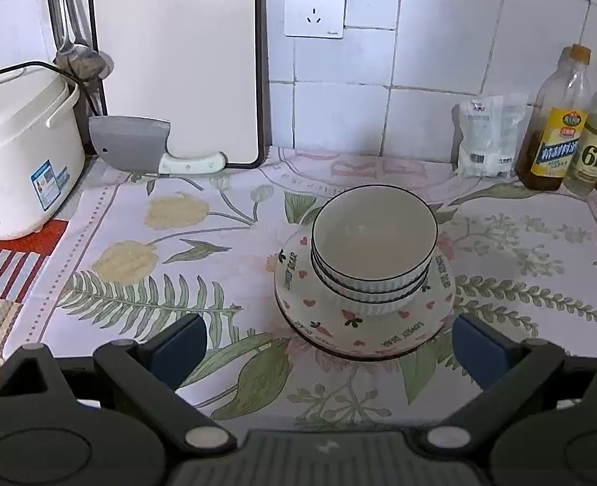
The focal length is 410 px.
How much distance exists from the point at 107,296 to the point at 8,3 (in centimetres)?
56.7

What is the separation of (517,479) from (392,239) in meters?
0.344

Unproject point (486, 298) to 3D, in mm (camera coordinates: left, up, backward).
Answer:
(-232, -72, -474)

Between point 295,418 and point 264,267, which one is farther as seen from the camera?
point 264,267

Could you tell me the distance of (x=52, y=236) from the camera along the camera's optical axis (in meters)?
0.555

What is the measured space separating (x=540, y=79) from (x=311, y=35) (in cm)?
37.6

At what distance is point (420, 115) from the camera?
0.630 metres

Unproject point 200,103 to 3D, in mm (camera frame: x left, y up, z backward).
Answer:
(153, 213, -599)

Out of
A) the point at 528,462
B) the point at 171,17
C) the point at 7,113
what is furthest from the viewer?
the point at 171,17

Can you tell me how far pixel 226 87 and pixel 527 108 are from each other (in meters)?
0.492

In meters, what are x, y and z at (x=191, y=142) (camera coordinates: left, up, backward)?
(0.175, 0.160, -0.642)

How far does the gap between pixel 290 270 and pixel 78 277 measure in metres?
0.292

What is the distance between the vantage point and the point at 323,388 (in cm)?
40.3

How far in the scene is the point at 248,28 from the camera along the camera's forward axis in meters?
0.523

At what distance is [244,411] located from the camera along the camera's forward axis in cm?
38.7

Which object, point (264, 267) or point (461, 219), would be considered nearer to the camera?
point (264, 267)

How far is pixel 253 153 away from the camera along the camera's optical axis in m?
0.642

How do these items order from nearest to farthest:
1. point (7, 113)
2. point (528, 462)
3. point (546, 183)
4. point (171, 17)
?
1. point (528, 462)
2. point (7, 113)
3. point (171, 17)
4. point (546, 183)

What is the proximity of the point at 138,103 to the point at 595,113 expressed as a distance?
2.499 ft

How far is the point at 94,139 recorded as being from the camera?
63.9cm

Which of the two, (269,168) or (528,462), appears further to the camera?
(269,168)

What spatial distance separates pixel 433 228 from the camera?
0.371 metres

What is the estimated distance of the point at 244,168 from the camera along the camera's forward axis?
25.92 inches
